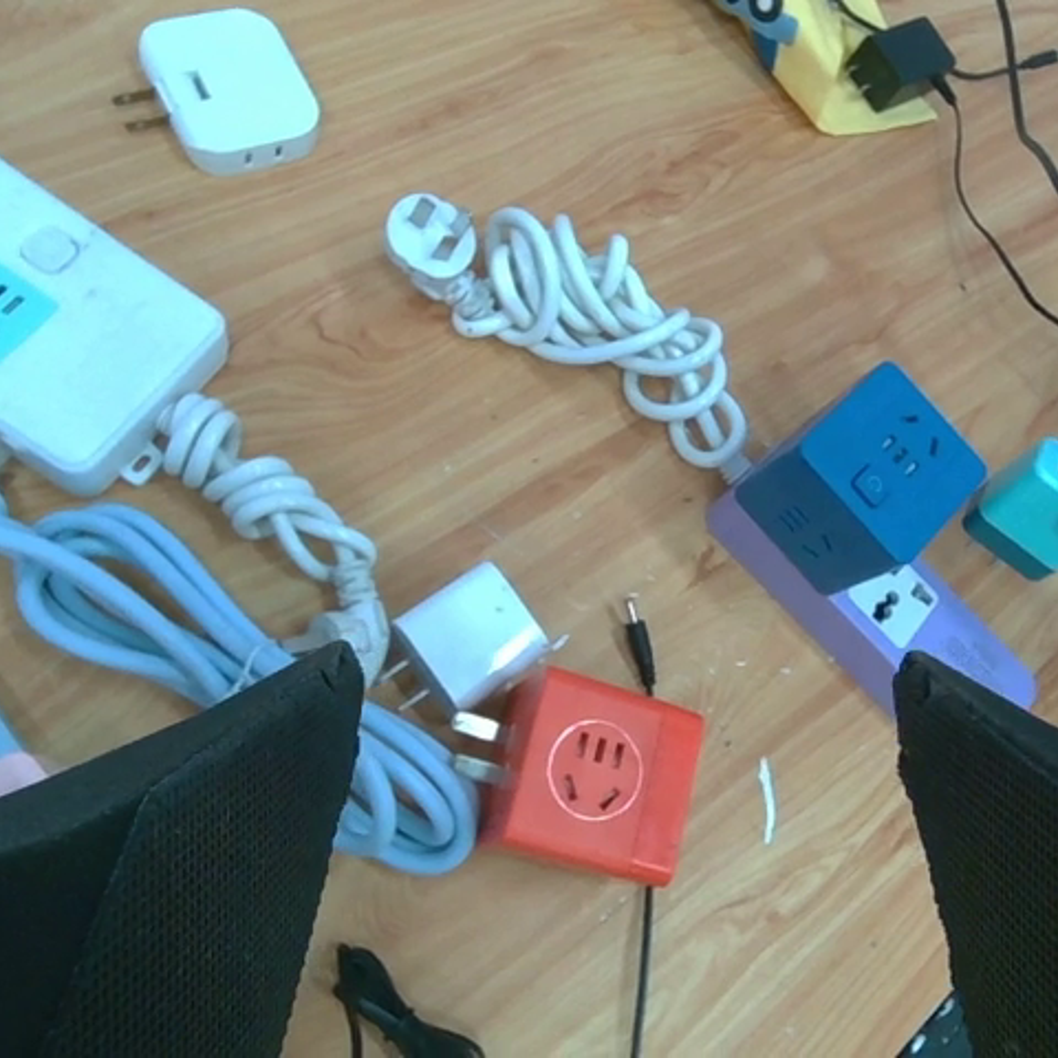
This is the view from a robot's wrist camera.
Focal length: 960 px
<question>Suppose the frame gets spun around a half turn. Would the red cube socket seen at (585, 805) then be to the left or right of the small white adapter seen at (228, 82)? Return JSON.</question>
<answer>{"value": "left"}</answer>
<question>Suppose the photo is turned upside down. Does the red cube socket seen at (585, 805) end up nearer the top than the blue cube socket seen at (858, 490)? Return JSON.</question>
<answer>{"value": "yes"}</answer>
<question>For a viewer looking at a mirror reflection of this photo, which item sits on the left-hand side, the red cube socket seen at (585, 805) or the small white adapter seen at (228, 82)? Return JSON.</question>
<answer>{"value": "the red cube socket"}</answer>
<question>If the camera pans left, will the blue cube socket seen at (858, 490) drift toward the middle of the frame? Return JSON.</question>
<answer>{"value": "no"}</answer>
